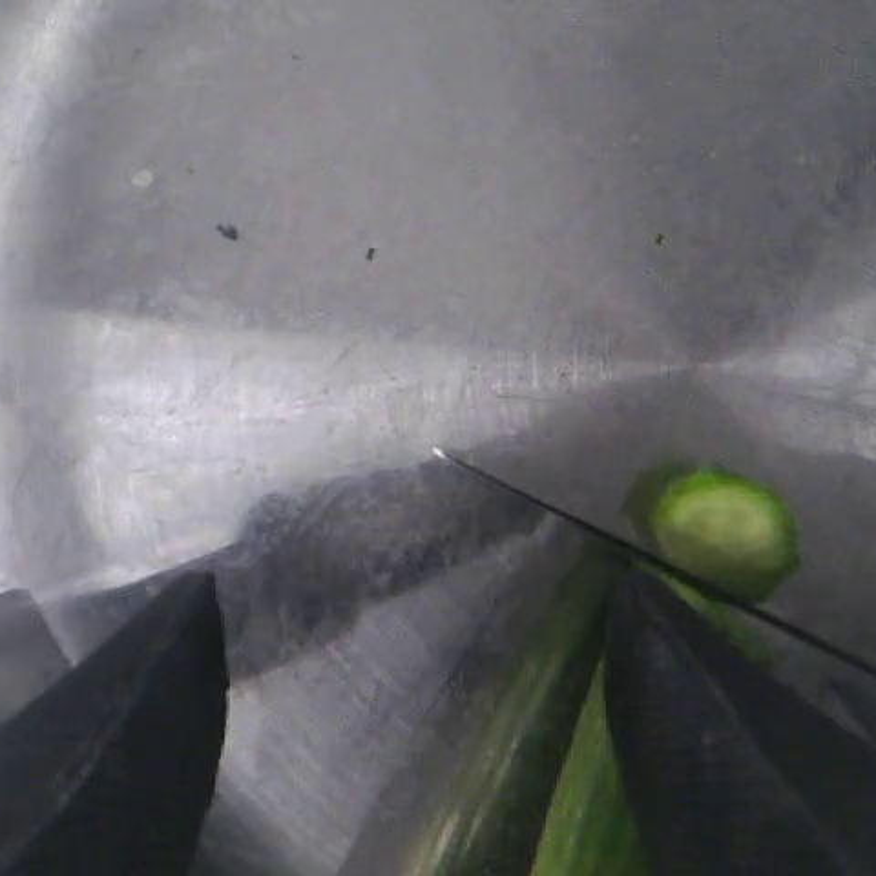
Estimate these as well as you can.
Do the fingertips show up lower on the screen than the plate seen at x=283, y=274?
yes
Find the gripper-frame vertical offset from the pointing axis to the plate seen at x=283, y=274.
4.0 centimetres up
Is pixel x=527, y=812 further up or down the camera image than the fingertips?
down
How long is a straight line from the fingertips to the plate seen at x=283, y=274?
5.9 centimetres
